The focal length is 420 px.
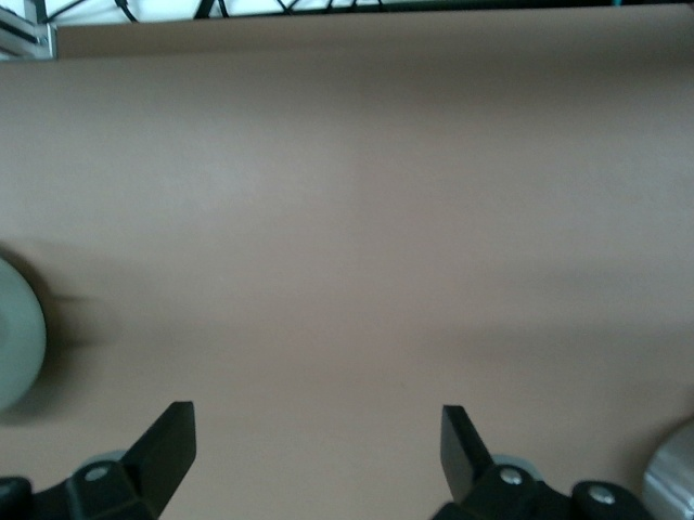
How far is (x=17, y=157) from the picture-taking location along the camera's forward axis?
56.4cm

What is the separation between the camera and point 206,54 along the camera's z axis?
1.712ft

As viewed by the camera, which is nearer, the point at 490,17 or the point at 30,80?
the point at 490,17

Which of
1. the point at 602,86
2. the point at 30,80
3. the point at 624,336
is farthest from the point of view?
the point at 30,80

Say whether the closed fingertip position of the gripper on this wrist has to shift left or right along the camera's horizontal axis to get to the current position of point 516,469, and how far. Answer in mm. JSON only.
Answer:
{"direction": "right", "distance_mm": 53}

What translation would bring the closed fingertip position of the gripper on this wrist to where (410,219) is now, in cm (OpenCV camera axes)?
(8.6, -11.2, 35.6)

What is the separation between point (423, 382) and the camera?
0.543 m

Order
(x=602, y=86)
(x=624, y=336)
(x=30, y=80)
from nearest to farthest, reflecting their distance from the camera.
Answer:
1. (x=602, y=86)
2. (x=624, y=336)
3. (x=30, y=80)

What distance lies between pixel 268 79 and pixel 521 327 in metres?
0.440

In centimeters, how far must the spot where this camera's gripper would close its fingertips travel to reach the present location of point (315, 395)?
41.7

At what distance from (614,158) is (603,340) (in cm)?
22.0

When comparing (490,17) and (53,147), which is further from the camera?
(53,147)

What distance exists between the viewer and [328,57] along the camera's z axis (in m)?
0.507

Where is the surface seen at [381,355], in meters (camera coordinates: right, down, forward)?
(0.041, 0.122, 0.545)

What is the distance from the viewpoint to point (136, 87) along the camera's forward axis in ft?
1.758

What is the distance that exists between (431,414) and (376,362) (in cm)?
9.9

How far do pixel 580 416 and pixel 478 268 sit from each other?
0.762ft

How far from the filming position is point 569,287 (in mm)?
510

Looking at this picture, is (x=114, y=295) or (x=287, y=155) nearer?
(x=287, y=155)

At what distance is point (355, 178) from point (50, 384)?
52.8cm

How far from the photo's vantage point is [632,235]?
0.495m

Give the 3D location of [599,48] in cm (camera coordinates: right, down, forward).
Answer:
(28.5, -24.5, 47.5)

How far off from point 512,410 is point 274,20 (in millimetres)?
572

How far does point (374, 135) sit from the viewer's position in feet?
1.682

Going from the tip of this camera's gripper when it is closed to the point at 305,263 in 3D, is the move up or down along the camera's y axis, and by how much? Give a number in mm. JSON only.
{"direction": "up", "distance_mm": 57}

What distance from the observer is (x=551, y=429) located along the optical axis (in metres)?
0.534

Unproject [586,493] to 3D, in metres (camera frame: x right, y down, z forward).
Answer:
(0.055, 0.054, 0.096)
